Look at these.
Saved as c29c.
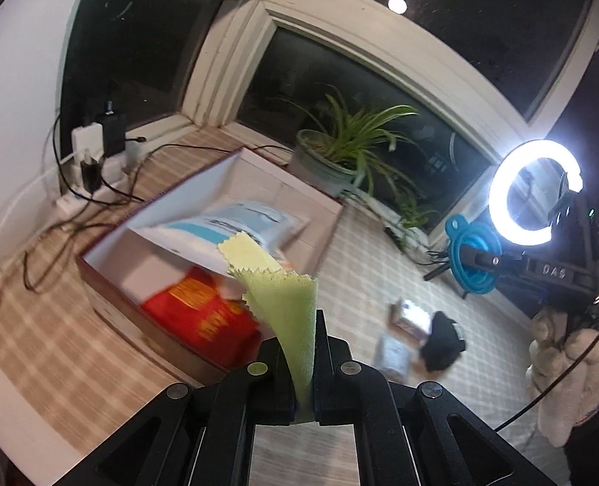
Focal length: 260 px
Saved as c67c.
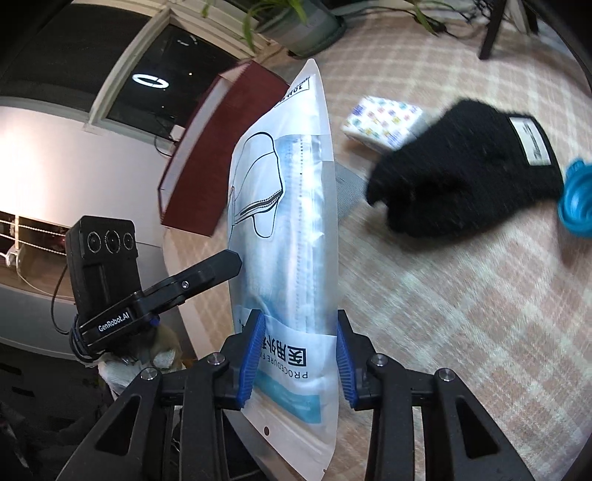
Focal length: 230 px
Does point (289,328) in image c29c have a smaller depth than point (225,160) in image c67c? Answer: Yep.
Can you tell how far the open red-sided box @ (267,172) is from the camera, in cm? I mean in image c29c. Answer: Roughly 38.5cm.
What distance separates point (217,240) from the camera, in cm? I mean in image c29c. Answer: Roughly 24.7cm.
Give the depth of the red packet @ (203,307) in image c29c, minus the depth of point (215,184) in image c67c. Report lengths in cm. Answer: -10.3cm.
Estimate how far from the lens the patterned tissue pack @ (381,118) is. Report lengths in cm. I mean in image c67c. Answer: Roughly 17.4cm.
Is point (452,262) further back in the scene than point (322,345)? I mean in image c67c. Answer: Yep.
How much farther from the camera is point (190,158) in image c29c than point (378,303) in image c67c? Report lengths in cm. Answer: 27.5cm.
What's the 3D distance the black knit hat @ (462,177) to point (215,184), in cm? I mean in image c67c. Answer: Roughly 32.4cm.
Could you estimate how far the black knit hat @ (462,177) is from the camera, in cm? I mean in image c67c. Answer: Roughly 11.2cm.
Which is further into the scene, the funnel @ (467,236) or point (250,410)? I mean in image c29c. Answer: The funnel @ (467,236).
